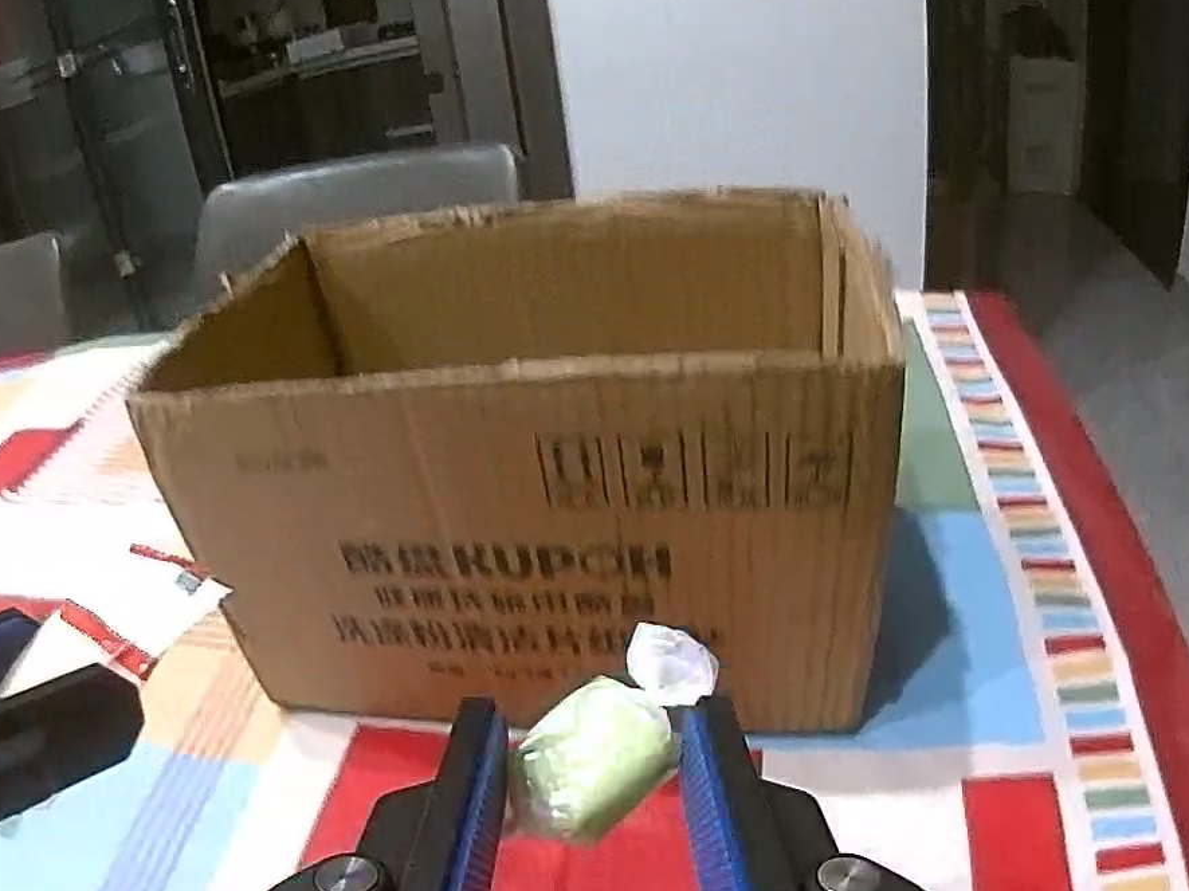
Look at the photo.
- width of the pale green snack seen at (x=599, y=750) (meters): 0.027
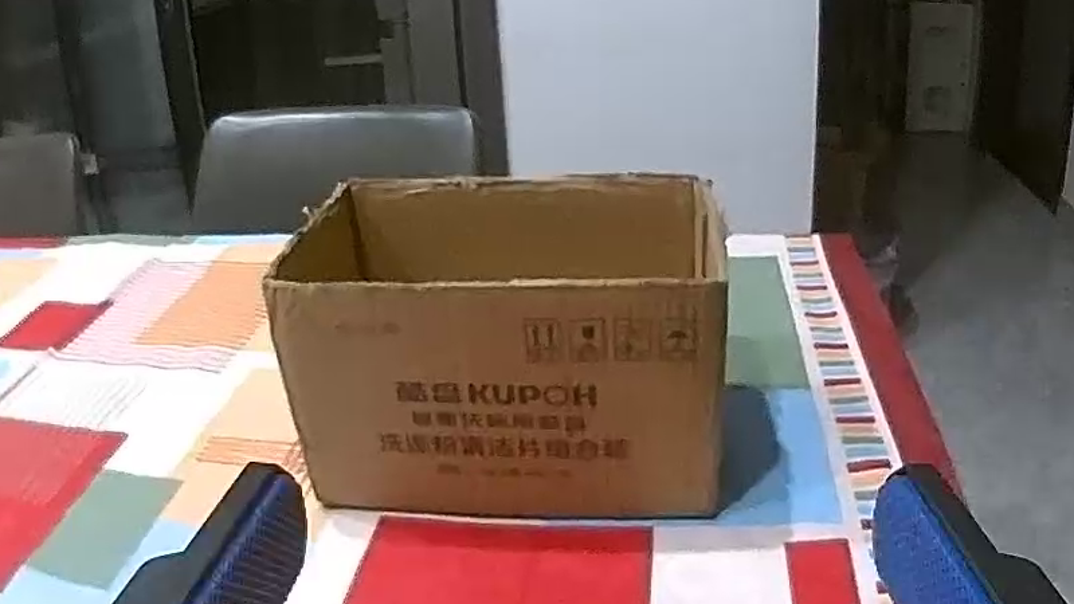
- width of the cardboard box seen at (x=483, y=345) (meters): 0.228
